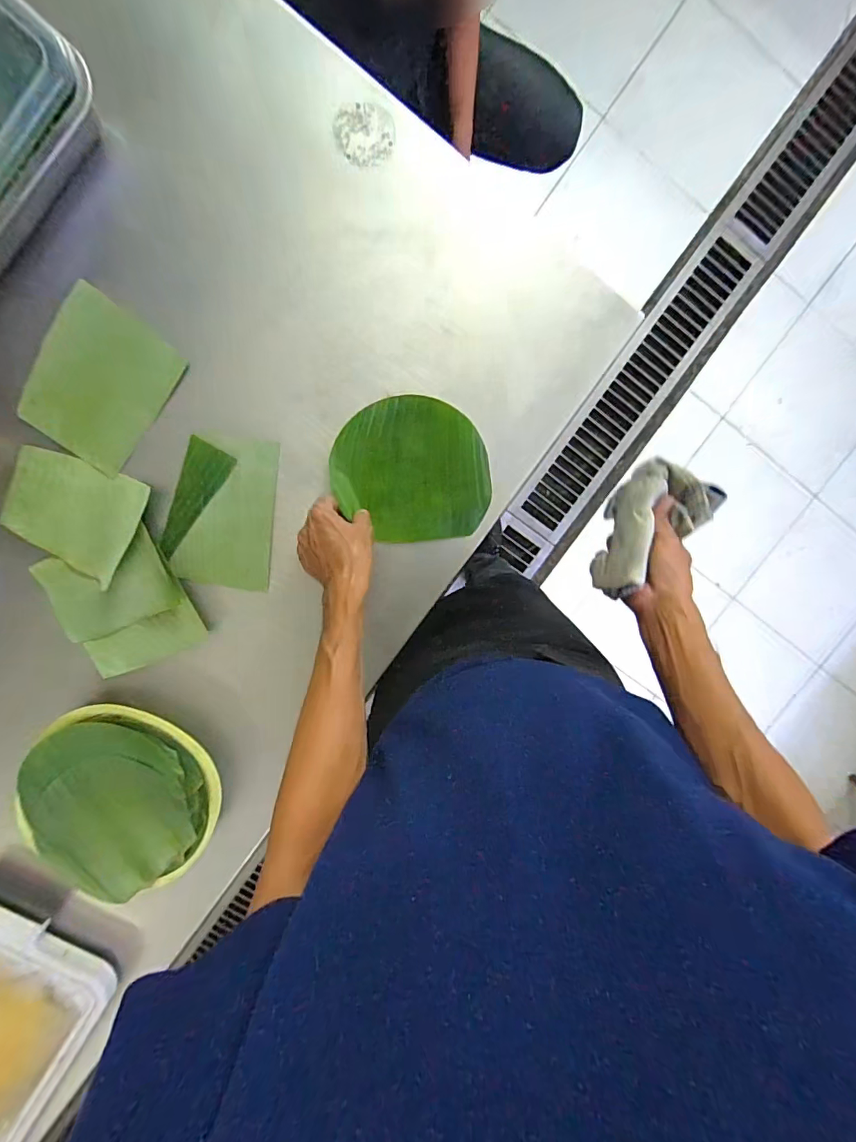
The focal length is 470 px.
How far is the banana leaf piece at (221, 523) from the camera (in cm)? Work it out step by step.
Edge pixels: (219, 438), (218, 586)
Physical size: about 17.9 cm
Size in the image = sqrt((219 - 218)^2 + (586 - 438)^2) = 148 px
Distance = focal length * physical size / size in the image = 470 * 17.9 / 148 = 56.8 cm
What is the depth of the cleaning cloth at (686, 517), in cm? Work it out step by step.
Edge pixels: (701, 479), (593, 587)
Physical size: about 16.5 cm
Size in the image = sqrt((701 - 593)^2 + (587 - 479)^2) = 153 px
Distance = focal length * physical size / size in the image = 470 * 16.5 / 153 = 50.7 cm
